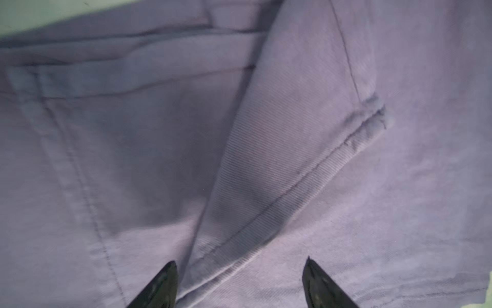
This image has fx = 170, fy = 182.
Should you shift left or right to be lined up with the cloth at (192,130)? left
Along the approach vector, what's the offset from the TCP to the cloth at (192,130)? about 4.7cm
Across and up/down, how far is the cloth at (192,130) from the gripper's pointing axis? 3.2cm to the left, then 5.5cm up
